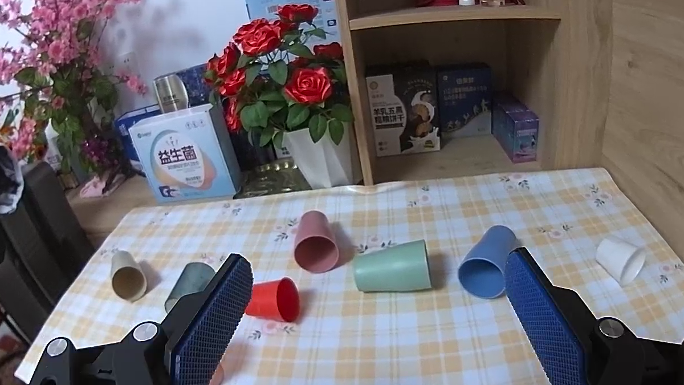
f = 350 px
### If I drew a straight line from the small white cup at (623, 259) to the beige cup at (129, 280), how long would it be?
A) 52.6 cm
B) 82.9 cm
B)

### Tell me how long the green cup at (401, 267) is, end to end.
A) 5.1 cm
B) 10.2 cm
B)

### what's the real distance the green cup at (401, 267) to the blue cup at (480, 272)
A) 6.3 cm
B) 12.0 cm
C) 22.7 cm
B)

